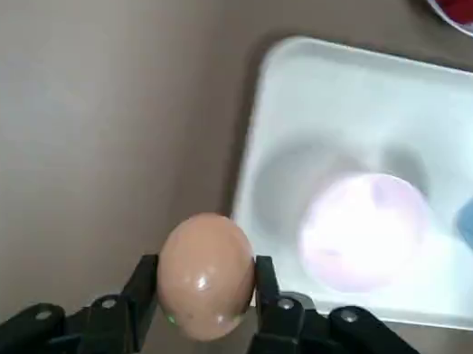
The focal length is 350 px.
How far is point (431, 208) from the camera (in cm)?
35.8
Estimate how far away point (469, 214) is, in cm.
35.7
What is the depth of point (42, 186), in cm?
32.6
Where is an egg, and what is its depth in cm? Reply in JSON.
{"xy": [204, 274], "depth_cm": 13.5}
